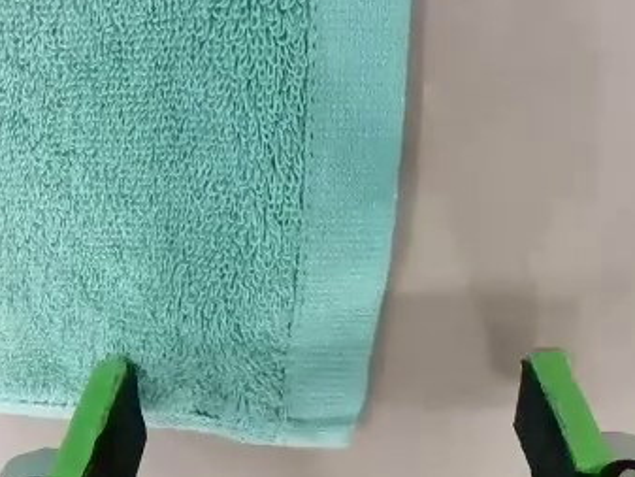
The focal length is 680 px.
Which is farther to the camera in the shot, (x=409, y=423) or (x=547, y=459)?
(x=409, y=423)

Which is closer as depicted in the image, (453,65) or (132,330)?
(453,65)

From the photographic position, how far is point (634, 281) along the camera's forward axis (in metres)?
0.143

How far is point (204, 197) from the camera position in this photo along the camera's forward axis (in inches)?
5.46

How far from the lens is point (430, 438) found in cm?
16.4

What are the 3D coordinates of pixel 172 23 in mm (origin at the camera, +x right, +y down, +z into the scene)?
(-28, -41, 124)

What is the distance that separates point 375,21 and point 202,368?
0.087m

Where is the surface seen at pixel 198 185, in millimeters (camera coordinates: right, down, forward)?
(-24, -11, 138)

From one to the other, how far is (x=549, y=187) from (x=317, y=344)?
6.1 centimetres

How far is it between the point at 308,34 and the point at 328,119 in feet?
0.055

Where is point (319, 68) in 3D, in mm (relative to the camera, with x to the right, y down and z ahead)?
(0, -32, 126)

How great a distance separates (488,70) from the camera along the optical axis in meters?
0.126

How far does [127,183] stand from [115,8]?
0.119ft

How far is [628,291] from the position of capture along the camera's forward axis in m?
0.144

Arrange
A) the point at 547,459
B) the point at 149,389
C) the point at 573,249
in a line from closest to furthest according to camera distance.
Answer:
the point at 547,459
the point at 573,249
the point at 149,389

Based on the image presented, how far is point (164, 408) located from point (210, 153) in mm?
67

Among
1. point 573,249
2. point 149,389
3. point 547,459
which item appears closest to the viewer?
point 547,459

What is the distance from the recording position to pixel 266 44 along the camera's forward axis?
124 millimetres

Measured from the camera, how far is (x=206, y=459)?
0.558ft

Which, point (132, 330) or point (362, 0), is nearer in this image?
point (362, 0)

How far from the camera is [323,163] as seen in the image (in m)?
0.134

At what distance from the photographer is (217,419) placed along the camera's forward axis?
0.163 meters

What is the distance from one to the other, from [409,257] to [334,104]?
0.120ft
